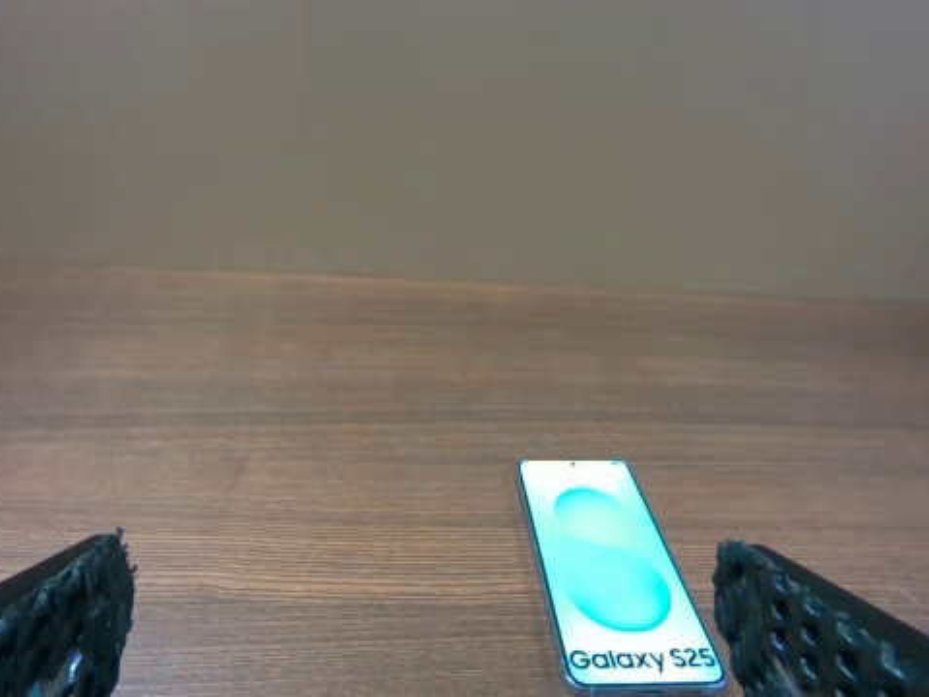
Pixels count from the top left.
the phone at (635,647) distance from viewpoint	27.7 centimetres
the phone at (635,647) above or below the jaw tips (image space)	below
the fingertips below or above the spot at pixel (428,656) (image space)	above
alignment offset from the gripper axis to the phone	right: 8.9 centimetres, down: 16.8 centimetres
